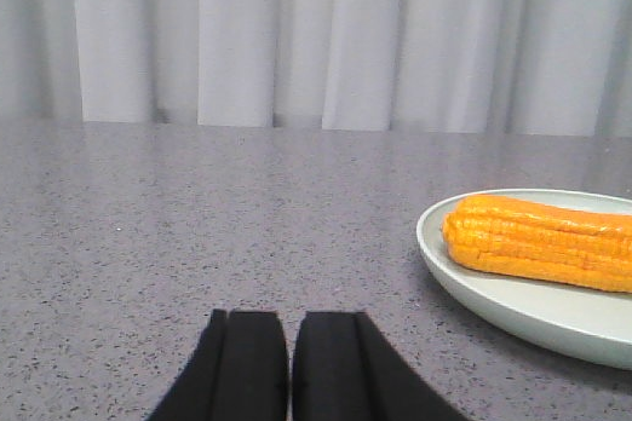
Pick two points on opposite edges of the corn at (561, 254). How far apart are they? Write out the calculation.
Physical size ~ 3.9 cm
Endpoints: (557, 281), (568, 210)
Size in the image = sqrt((568 - 557)**2 + (281 - 210)**2) = 72 px
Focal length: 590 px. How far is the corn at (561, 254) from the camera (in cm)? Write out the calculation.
Depth = focal length * physical size / size in the image = 590 * 3.9 / 72 = 32.0 cm
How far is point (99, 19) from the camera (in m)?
0.672
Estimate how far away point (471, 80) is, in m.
0.684
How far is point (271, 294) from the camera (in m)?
0.328
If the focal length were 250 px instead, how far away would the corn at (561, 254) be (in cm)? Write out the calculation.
Depth = focal length * physical size / size in the image = 250 * 3.9 / 72 = 13.5 cm
